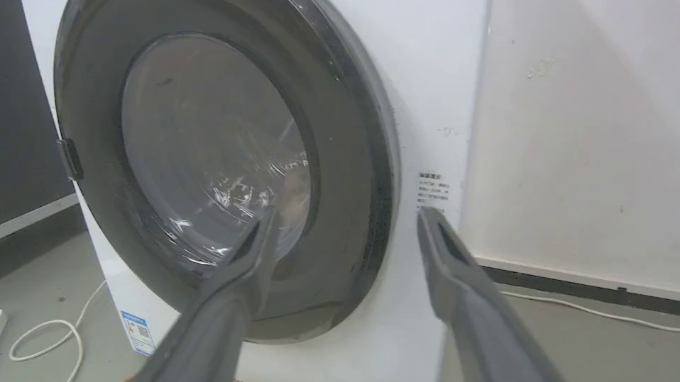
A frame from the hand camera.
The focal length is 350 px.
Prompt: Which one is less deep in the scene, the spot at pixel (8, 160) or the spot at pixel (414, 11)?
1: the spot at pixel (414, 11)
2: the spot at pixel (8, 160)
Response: 1: the spot at pixel (414, 11)

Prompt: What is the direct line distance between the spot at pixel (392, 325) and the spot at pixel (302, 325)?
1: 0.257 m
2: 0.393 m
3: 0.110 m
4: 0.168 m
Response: 3: 0.110 m

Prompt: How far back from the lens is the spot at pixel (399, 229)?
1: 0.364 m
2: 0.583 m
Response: 1: 0.364 m

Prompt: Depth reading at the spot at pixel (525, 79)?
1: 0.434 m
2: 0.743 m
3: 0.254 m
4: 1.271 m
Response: 2: 0.743 m

